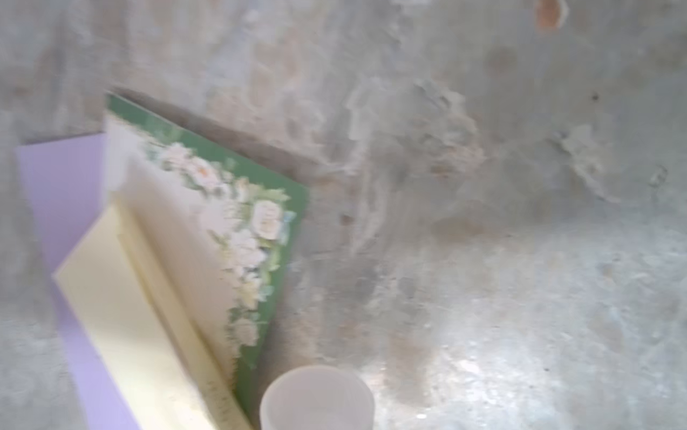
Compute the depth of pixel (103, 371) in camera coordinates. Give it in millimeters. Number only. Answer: 236
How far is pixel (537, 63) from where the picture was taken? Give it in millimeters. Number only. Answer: 120
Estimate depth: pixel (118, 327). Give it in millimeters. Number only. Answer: 207
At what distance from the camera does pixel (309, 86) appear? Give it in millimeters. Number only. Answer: 147
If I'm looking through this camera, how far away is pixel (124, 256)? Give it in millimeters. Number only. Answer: 187
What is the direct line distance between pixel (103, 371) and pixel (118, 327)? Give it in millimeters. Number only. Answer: 59
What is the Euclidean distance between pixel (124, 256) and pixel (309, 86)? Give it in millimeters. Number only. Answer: 132
